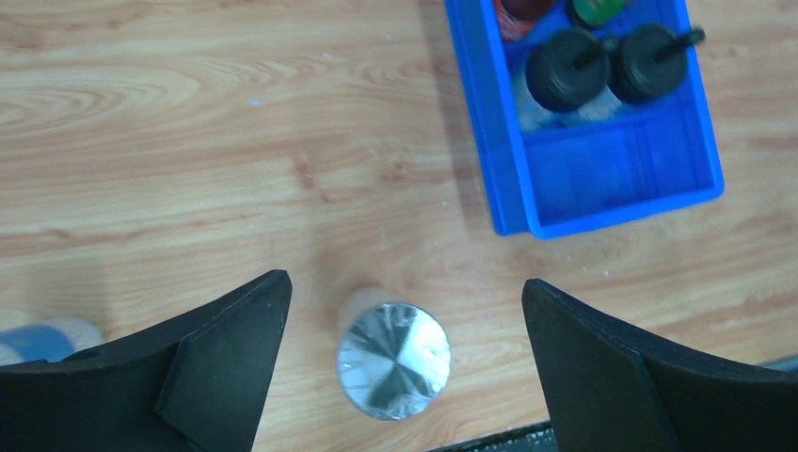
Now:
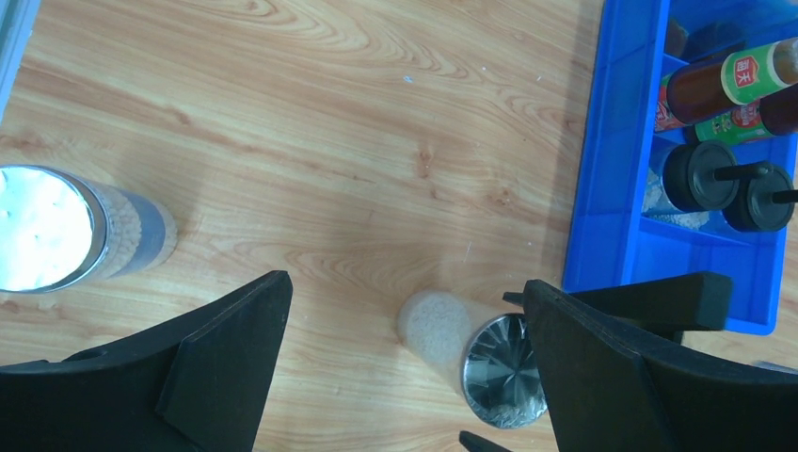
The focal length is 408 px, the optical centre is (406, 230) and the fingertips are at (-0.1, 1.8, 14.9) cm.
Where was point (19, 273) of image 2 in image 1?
out of view
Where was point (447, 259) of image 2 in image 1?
[364, 253]
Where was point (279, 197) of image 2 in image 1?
[179, 265]
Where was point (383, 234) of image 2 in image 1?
[292, 256]
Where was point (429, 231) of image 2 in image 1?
[335, 235]
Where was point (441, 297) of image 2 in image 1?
[368, 293]
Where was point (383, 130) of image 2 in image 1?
[250, 161]
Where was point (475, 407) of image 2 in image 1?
[370, 410]
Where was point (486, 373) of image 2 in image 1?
[364, 374]
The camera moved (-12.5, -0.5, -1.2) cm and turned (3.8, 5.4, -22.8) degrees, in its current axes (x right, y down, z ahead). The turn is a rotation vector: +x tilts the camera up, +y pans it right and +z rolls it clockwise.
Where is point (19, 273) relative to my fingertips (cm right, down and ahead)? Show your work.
Match in image 1: out of view, so can't triangulate
Estimated depth ≈ 17.5 cm
Right of the camera ≈ -16.9 cm
Down from the camera ≈ 1.9 cm
From the fingertips = (right, down, depth) − fingertips = (-16.9, 1.9, 17.5) − (-0.1, 1.8, 14.9) = (-16.8, 0.1, 2.6) cm
Between the fingers? no
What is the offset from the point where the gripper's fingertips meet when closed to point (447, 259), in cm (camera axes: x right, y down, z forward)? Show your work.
Match in image 1: (364, 253)
Lens distortion: small
Without the rotation = (364, 253) rotated by (-3.8, -5.4, 22.8) degrees = (314, 254)
Parallax in x = 314 − 447 = -133 px
Pixels from centre = 314 − 406 = -92 px
Depth = (focal length × move right − pixels from centre × move ahead) ÷ parallax = (408 × (-12.5) − (-92) × (-1.2)) ÷ (-133) = (-5100 − 110.4) ÷ (-133) = -5210.4 ÷ (-133) = 39.2 cm
Right of the camera = (x − centre x) × depth ÷ focal length = (447 − 406) × 39.2 ÷ 408 = 3.9 cm
Down from the camera = (y − centre y) × depth ÷ focal length = (259 − 230) × 39.2 ÷ 408 = 2.8 cm
From the fingertips = (right, down, depth) − fingertips = (3.9, 2.8, 39.2) − (-0.1, 1.8, 14.9) = (4.0, 1.0, 24.3) cm
Between the fingers? no
